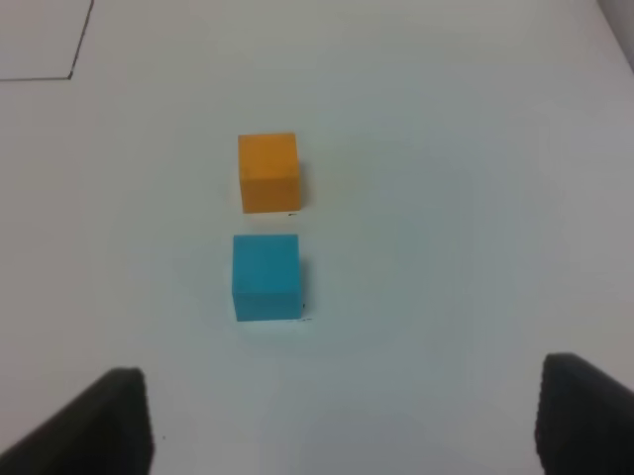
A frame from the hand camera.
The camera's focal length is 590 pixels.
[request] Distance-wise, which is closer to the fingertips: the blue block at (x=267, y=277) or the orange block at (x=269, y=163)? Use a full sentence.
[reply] The hand is nearer to either the blue block at (x=267, y=277) or the orange block at (x=269, y=163), and that one is the blue block.
